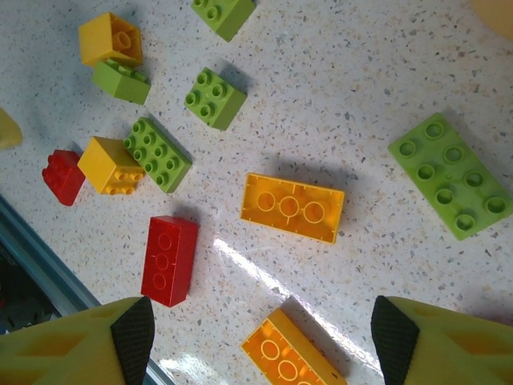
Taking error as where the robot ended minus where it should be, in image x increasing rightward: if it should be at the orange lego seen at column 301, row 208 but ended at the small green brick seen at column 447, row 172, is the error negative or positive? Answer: positive
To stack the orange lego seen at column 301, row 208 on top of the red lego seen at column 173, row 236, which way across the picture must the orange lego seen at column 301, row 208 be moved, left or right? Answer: left
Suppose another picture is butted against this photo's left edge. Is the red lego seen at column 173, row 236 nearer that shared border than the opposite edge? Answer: yes
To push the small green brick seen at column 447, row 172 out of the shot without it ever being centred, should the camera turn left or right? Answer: left
